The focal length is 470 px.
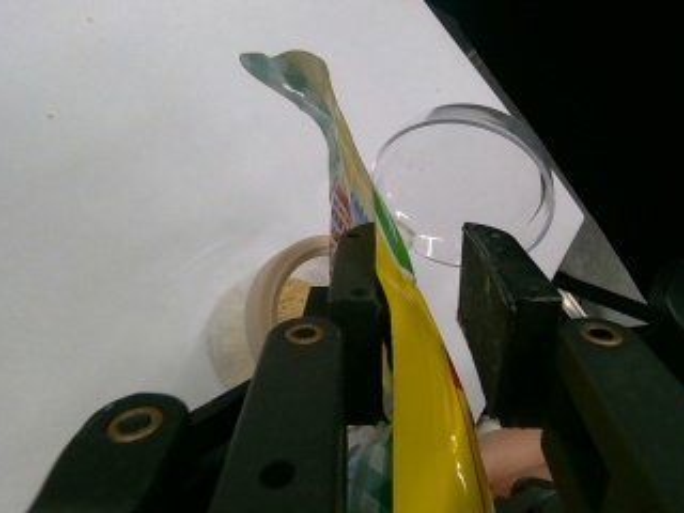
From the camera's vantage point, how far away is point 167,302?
10.72 inches

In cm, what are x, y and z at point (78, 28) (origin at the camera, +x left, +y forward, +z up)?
(15.6, 28.6, 13.5)

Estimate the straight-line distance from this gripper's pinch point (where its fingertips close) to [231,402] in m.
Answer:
0.055

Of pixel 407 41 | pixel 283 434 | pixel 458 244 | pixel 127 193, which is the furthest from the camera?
pixel 407 41

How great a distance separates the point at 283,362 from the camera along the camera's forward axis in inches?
2.67

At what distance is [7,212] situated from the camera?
24.7cm

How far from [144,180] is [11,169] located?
62mm

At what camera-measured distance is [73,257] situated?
0.256 meters

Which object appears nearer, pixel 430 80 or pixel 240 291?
pixel 240 291

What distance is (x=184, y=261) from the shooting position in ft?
0.926

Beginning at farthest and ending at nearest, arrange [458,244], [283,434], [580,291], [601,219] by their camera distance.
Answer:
1. [580,291]
2. [601,219]
3. [458,244]
4. [283,434]

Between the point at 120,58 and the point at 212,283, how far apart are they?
149mm

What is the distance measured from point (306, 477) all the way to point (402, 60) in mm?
416

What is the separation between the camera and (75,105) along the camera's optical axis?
275mm

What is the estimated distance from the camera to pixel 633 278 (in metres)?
1.302

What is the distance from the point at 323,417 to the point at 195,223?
0.252 metres

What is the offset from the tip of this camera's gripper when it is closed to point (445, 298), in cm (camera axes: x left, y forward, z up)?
(-6.6, 25.8, -3.2)

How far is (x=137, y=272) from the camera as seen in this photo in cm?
26.9

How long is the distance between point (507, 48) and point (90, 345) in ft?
3.610

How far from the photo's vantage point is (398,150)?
19.3cm

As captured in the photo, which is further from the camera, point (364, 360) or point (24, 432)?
point (24, 432)

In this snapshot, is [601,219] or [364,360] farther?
[601,219]

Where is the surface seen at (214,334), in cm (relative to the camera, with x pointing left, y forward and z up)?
(7.4, 28.0, -4.6)

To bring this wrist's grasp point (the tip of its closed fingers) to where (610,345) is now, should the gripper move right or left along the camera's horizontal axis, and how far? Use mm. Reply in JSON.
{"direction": "right", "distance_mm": 23}

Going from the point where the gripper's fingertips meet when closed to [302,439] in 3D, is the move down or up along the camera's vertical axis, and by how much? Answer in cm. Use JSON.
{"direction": "down", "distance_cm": 1.9}

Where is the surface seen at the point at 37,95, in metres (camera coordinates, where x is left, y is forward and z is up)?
(0.167, 0.267, 0.089)

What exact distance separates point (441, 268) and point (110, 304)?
23.6cm
